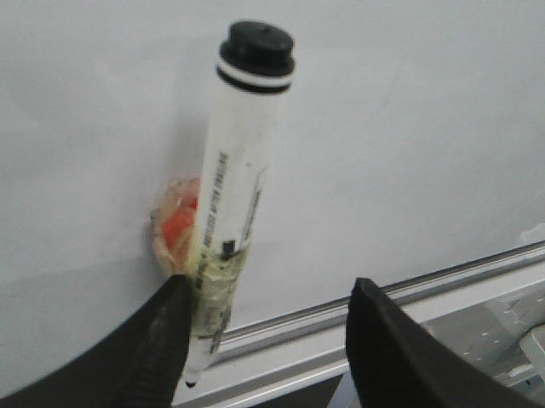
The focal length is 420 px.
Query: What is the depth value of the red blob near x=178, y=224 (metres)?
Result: Roughly 0.123 metres.
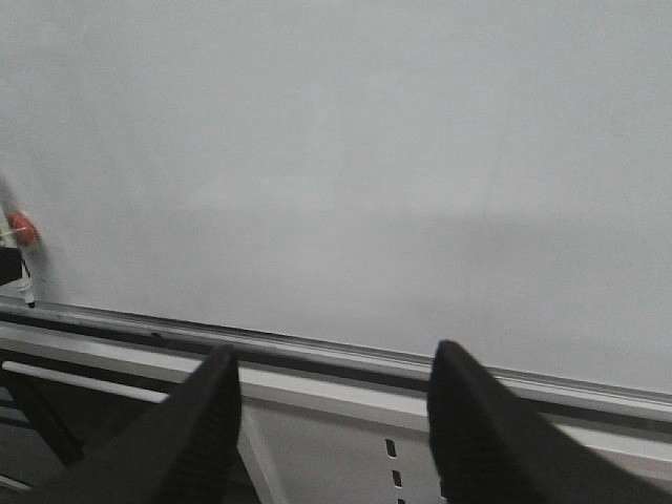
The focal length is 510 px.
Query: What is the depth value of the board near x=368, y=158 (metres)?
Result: Roughly 0.262 metres.
